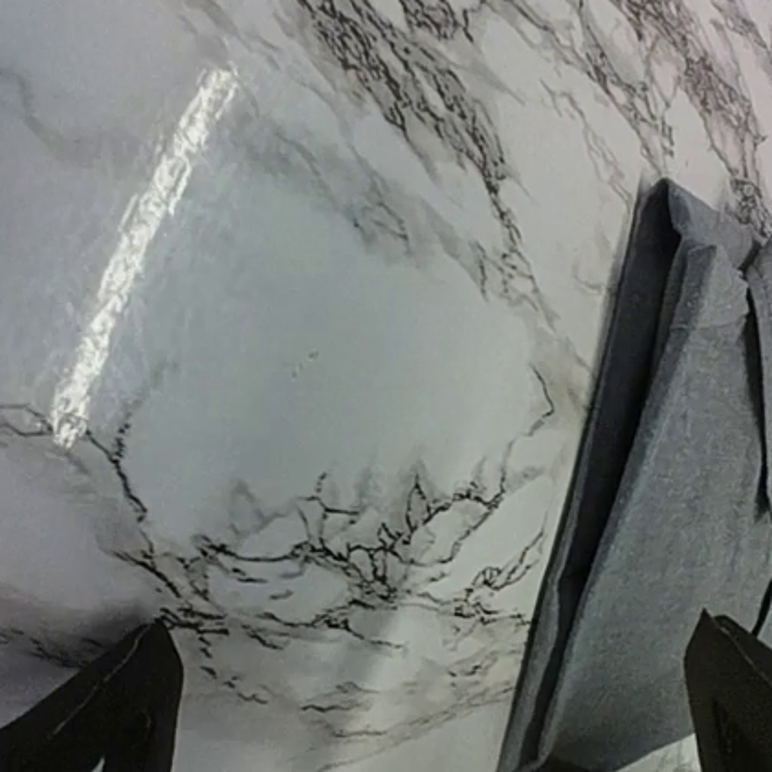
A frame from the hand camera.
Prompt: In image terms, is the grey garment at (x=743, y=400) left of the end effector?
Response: Nope.

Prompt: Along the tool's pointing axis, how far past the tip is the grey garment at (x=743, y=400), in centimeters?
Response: 11.9 centimeters.

